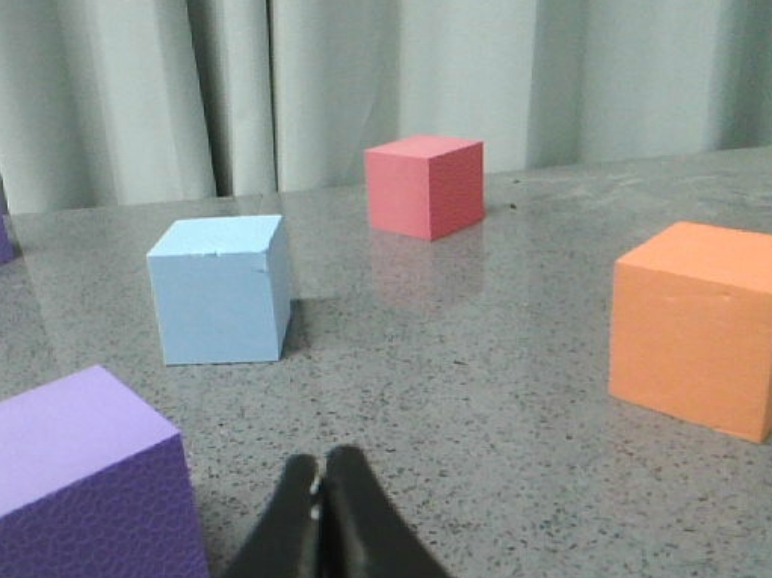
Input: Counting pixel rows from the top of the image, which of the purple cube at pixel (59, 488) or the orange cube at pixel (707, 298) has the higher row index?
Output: the purple cube
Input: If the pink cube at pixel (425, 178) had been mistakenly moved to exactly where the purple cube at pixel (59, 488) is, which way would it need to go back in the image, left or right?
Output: right
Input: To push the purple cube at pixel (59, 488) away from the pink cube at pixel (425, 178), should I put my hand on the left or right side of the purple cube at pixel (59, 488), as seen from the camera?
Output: right
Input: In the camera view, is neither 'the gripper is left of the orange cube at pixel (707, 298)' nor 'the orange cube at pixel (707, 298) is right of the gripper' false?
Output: yes
